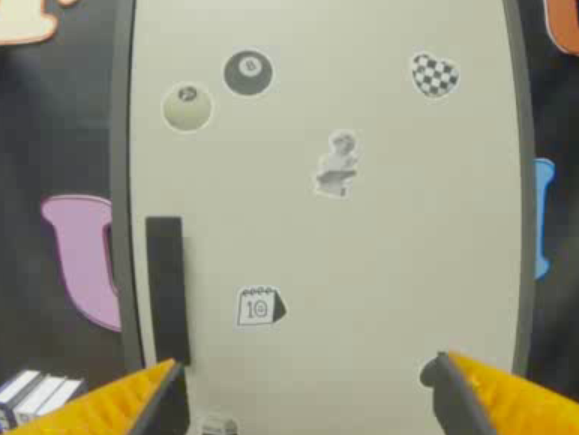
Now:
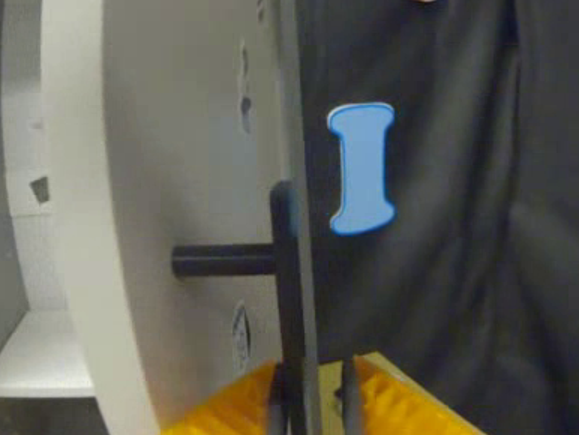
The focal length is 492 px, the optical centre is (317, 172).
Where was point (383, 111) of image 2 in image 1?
[545, 168]
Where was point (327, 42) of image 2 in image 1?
hidden
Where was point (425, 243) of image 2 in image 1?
[574, 299]
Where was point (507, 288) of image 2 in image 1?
out of view
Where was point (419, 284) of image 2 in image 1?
[567, 335]
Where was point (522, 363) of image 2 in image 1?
out of view
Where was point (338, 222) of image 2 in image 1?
hidden
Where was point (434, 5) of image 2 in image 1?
out of view
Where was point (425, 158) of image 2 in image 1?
out of view
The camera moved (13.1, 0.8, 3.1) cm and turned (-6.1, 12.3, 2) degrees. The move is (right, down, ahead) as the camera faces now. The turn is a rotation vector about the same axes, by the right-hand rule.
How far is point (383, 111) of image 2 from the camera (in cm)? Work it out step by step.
In image 1: (545, 168)
Lens distortion: too large to triangulate
Estimated depth ≈ 101.0 cm
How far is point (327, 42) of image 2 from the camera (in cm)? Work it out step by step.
In image 1: hidden, so can't triangulate
Estimated depth ≈ 95.6 cm
